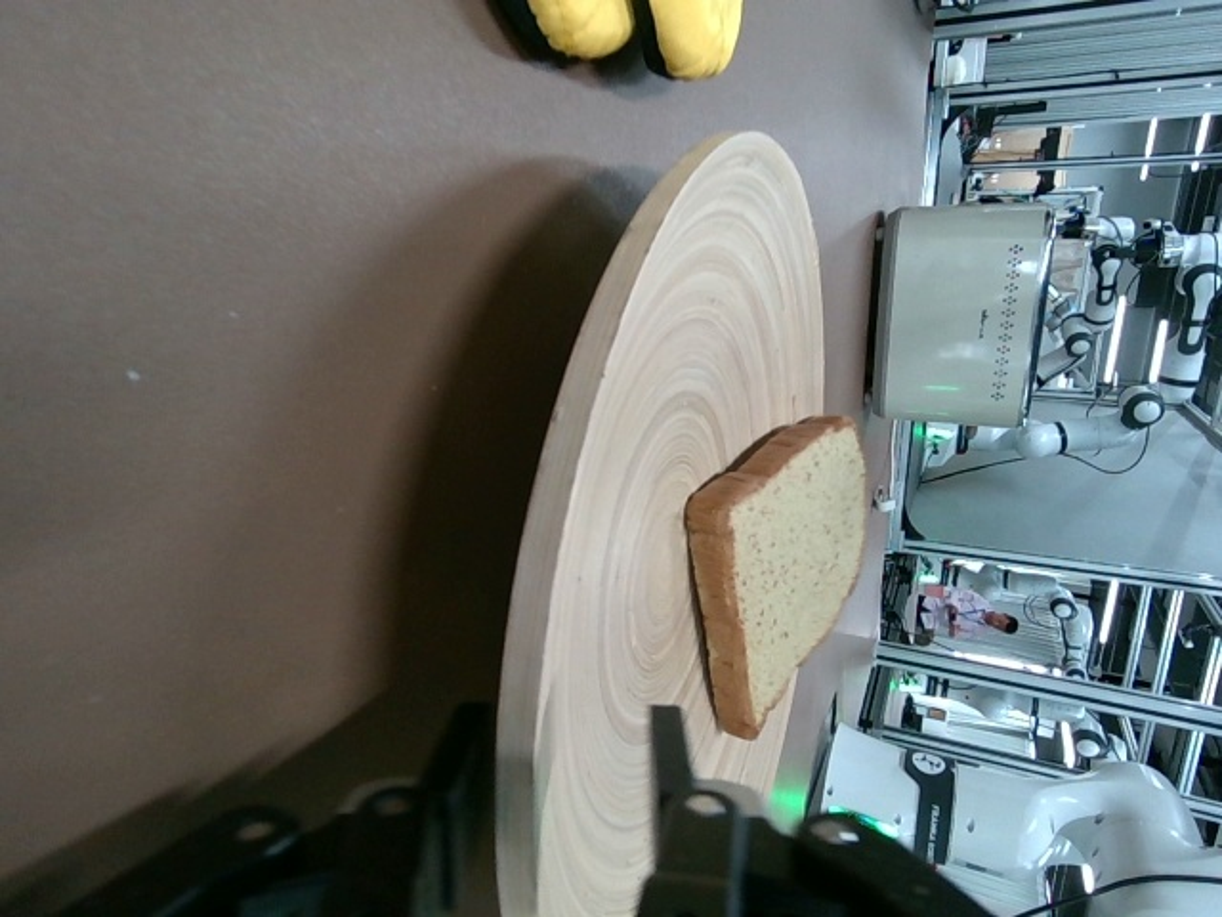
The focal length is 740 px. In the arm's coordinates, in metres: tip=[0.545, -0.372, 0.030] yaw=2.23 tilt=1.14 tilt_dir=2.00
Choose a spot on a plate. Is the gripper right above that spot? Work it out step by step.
Plate: at (667, 381)
Going straight down, the gripper lands at: (447, 709)
Error right in the image ≈ 0.100 m
Error up in the image ≈ 0.063 m
Image right, in the arm's axes = (cos(yaw), sin(yaw)) = (cos(2.23), sin(2.23)) = (-0.612, 0.790)
Image up, in the arm's axes = (-sin(yaw), cos(yaw)) = (-0.790, -0.612)
Move = error right × image right + error up × image up = 0.100 × (-0.612, 0.790) + 0.063 × (-0.790, -0.612) = (-0.111, 0.040) m
Goal = tip + move = (0.545, -0.372) + (-0.111, 0.040) = (0.434, -0.332) m
Distance to move = √((-0.111)² + 0.040²) = 0.118 m
Lined up (within 0.02 m)? 0.118 ≥ 0.02, so no
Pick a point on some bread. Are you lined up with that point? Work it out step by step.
Bread: at (785, 566)
Going straight down, the gripper lands at: (447, 709)
Error right in the image ≈ 0.178 m
Error up in the image ≈ -0.030 m (measured in the arm's xy plane; from this camera angle, the point appears above the landing spot)
Image right, in the arm's axes = (cos(yaw), sin(yaw)) = (cos(2.23), sin(2.23)) = (-0.612, 0.790)
Image up, in the arm's axes = (-sin(yaw), cos(yaw)) = (-0.790, -0.612)
Move = error right × image right + error up × image up = 0.178 × (-0.612, 0.790) + (-0.030) × (-0.790, -0.612) = (-0.085, 0.159) m
Goal = tip + move = (0.545, -0.372) + (-0.085, 0.159) = (0.460, -0.213) m
Distance to move = √((-0.085)² + 0.159²) = 0.180 m
Lined up (within 0.02 m)? 0.180 ≥ 0.02, so no
